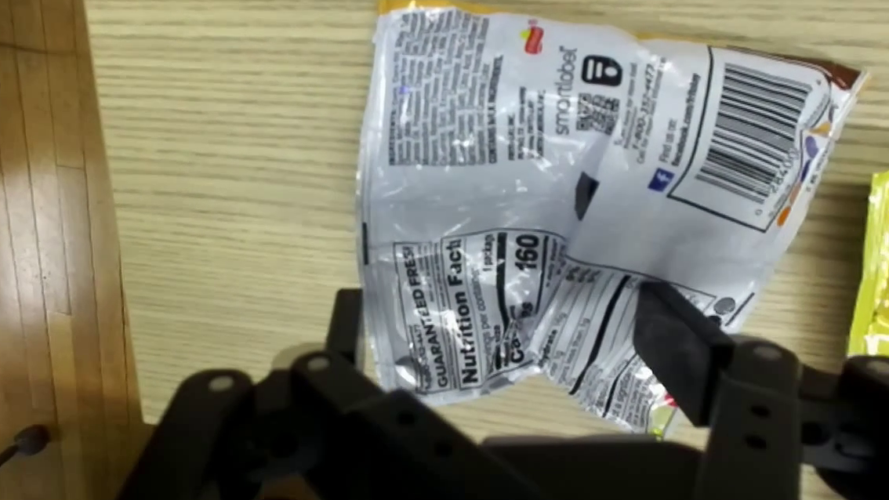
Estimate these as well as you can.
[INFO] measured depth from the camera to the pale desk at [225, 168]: 19.7 cm
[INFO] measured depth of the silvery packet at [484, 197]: 15.9 cm
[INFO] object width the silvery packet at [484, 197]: 12.1 cm
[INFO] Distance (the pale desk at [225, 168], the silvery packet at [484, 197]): 9.2 cm
